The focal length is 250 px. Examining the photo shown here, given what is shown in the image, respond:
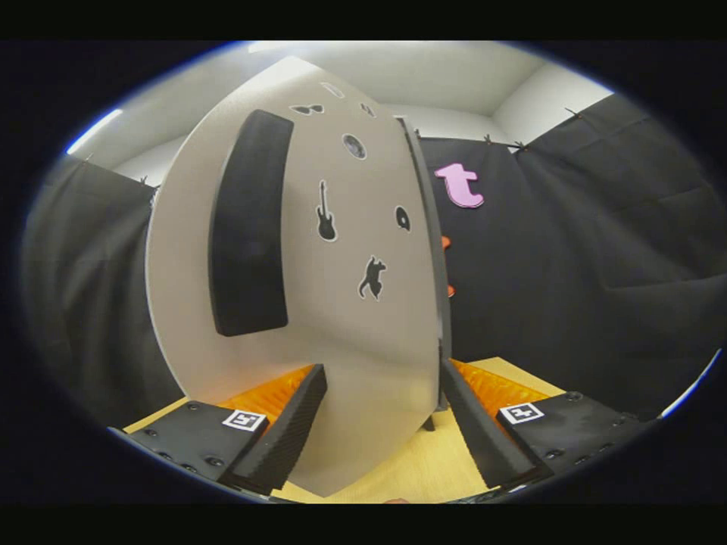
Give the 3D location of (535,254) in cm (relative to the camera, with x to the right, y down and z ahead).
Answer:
(79.6, -10.5, 95.2)

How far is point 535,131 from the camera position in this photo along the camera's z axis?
1.33 meters

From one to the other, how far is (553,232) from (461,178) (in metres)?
0.54

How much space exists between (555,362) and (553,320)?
24.1 cm

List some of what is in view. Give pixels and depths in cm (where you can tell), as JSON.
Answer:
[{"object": "long black handle", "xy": [249, 226]}, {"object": "light wooden tabletop", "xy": [418, 462], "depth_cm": 36.8}, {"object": "white cabinet door", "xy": [186, 249]}]

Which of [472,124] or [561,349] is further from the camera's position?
[472,124]

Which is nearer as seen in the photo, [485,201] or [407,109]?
[485,201]

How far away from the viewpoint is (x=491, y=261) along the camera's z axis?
3.202 ft

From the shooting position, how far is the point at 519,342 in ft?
3.05

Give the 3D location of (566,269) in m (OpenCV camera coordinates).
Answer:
(0.925, -0.026, 0.860)

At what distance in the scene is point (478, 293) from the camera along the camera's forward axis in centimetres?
97.3

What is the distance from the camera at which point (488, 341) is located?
37.67 inches

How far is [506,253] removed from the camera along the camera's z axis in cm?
97.1

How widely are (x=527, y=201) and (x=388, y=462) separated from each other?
1.31 m

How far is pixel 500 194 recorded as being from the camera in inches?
39.26

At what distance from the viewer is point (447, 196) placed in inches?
39.91

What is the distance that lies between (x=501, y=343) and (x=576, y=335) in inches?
15.20
